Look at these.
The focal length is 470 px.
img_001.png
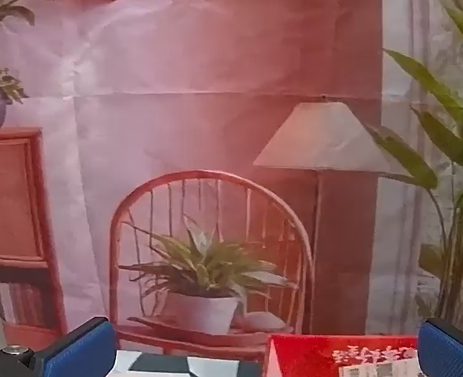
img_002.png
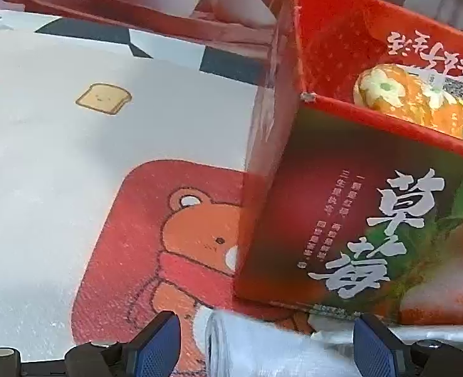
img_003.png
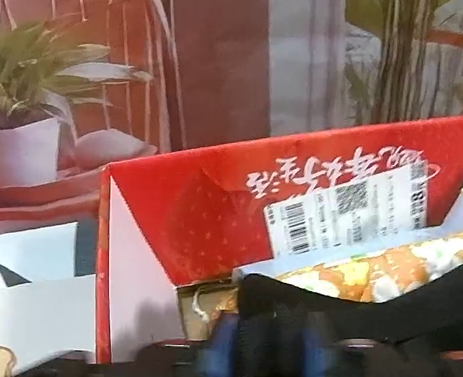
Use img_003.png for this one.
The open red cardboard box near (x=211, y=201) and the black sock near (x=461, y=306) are 19.1 cm apart.
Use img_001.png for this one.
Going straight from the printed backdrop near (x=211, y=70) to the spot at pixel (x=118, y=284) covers 48.1 cm.
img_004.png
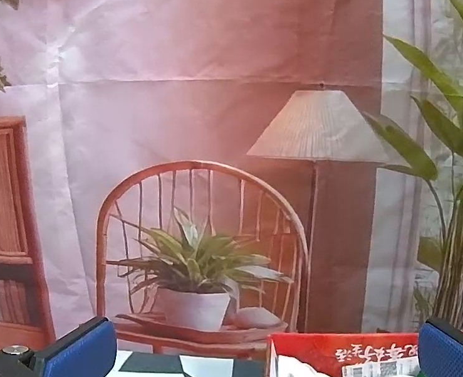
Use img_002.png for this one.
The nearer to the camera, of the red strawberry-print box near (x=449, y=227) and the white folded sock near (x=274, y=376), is the white folded sock.
